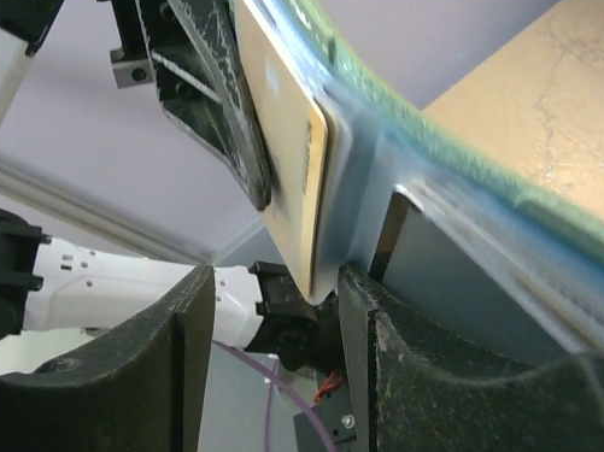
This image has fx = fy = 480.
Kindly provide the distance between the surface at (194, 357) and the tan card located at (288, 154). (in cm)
Roughly 5.5 cm in a straight line.
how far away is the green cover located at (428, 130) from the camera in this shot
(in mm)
Approximately 86 mm.
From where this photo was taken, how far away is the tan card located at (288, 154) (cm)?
Approximately 12.2 cm.
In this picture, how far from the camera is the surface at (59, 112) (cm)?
59.0 cm or so.
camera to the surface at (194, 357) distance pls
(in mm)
Approximately 108 mm.
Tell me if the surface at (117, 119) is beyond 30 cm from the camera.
yes
